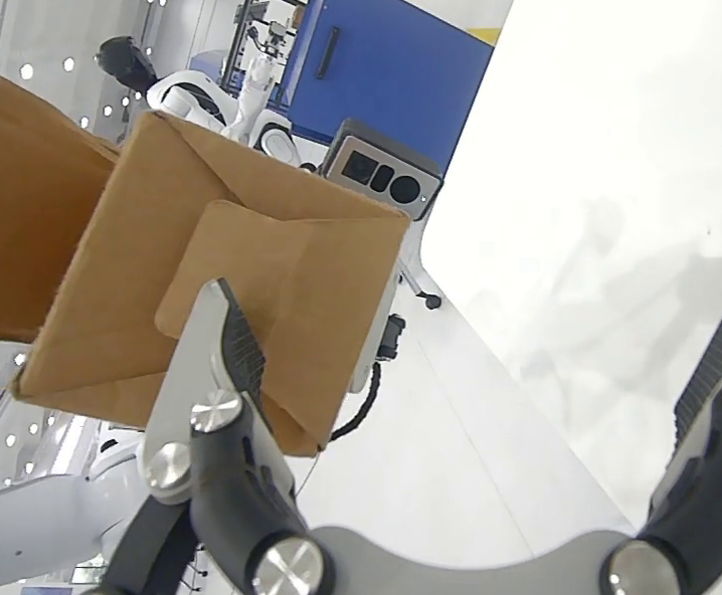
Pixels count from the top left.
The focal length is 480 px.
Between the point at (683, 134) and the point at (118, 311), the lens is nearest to the point at (118, 311).
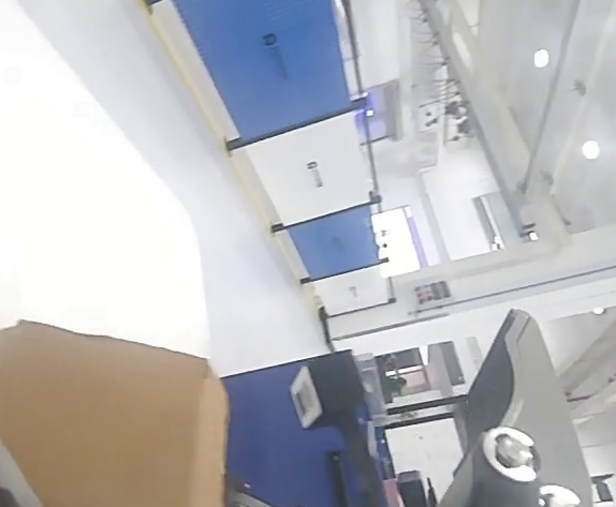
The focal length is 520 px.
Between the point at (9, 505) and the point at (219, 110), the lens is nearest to the point at (9, 505).
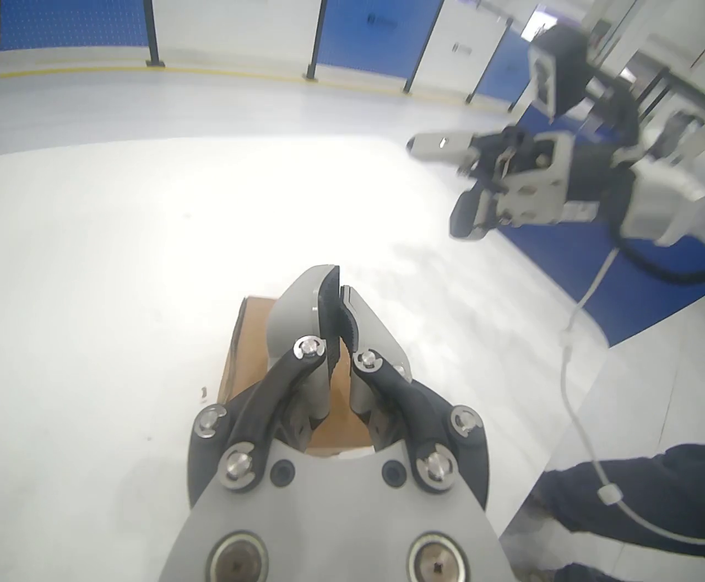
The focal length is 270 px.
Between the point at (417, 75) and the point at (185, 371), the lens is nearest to the point at (185, 371).
